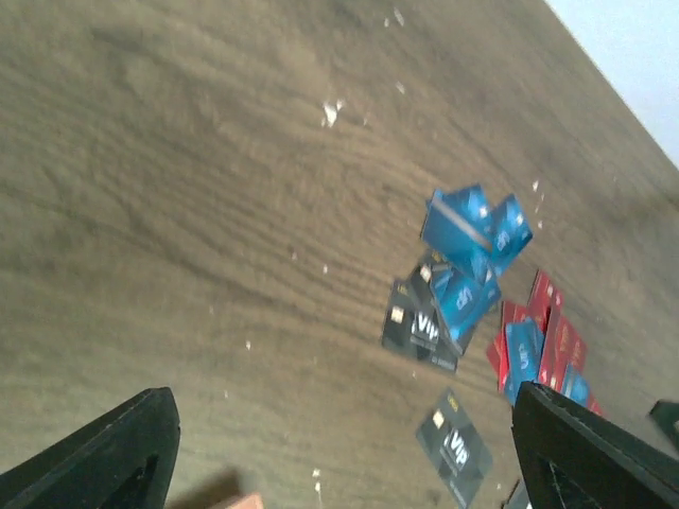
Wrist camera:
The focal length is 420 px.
Moving left or right — which one takes the gripper toward the black VIP card at pixel (449, 439)?

right

In image terms, is the needed movement of the red VIP card at pixel (545, 296) to the left or to the right to align it with the gripper?

left

Answer down or up: on screen, which way is the red VIP card at pixel (545, 296) from the black VIP card at pixel (449, 439)?

up

